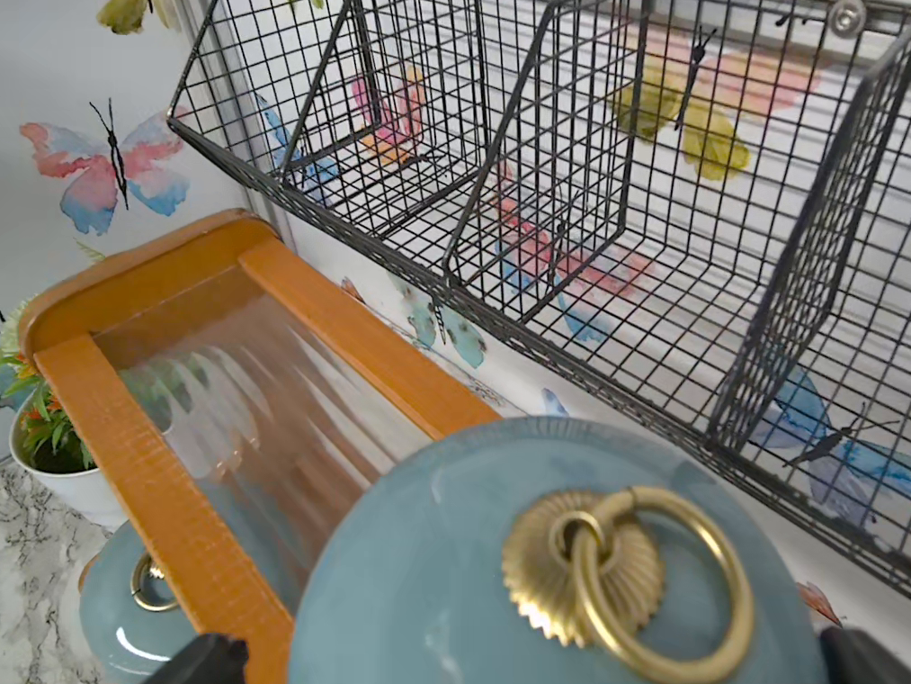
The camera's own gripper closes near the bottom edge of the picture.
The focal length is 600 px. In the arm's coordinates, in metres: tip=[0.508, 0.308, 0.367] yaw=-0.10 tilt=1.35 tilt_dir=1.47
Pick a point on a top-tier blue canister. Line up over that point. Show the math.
Top-tier blue canister: pixel (559, 659)
Where the gripper would land: (515, 671)
Gap right in the image ≈ 0.006 m
Gap up in the image ≈ -0.009 m
Image right, in the arm's axes = (cos(yaw), sin(yaw)) = (cos(-0.10), sin(-0.10)) = (0.995, -0.100)
Image up, in the arm's axes = (-sin(yaw), cos(yaw)) = (0.100, 0.995)
Move = gap right · image right + gap up · image up = 0.006 · (0.995, -0.100) + (-0.009) · (0.100, 0.995) = (0.005, -0.010) m
New position = tip + move = (0.508, 0.308) + (0.005, -0.010) = (0.513, 0.298) m
Distance to move = √(0.005² + (-0.010)²) = 0.011 m
Lined up before the move (within 0.02 m)? 0.011 < 0.02, so yes
